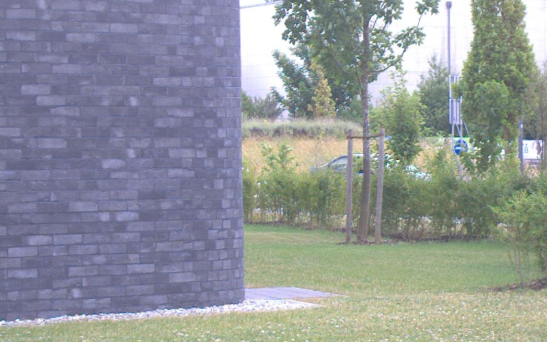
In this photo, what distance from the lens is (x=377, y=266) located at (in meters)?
19.9

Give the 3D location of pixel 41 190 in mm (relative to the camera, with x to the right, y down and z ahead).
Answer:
(-1734, 148, 14270)

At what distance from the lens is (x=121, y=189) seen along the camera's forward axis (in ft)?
48.1

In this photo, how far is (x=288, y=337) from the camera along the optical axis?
12898mm

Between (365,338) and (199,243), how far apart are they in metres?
2.64

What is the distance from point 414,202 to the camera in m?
26.6

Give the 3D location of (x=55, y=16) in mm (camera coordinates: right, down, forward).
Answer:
(-1644, -1156, 14359)

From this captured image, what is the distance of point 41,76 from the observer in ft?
46.9

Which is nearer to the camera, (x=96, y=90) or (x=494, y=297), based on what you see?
(x=96, y=90)

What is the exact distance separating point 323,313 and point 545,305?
5.84ft

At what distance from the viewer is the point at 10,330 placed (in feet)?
44.9

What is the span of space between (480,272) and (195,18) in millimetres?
4983

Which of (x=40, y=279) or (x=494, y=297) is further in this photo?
(x=494, y=297)

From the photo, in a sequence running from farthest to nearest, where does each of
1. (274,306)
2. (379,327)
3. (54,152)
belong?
1. (274,306)
2. (54,152)
3. (379,327)

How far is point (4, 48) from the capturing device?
14163mm

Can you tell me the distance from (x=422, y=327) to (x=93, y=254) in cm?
270

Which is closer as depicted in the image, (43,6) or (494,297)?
(43,6)

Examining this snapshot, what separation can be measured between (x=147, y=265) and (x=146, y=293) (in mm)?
215

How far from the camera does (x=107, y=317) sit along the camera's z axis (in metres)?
14.6

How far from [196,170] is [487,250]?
7.81 meters

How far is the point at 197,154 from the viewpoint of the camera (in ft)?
49.3

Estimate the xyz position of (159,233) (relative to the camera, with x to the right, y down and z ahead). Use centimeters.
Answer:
(-89, 48, 1481)

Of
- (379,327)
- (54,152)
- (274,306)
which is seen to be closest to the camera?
(379,327)
